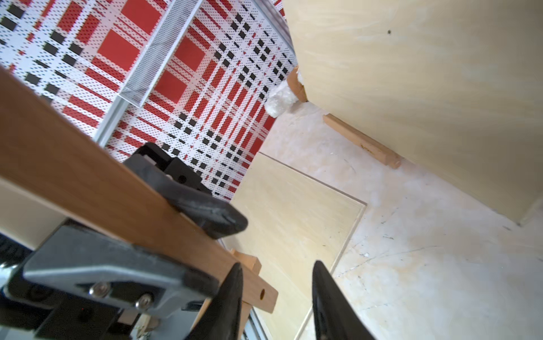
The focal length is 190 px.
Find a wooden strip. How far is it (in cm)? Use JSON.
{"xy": [377, 150], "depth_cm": 31.7}
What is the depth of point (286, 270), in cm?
41.5
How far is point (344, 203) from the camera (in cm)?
38.1
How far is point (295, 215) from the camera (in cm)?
45.8
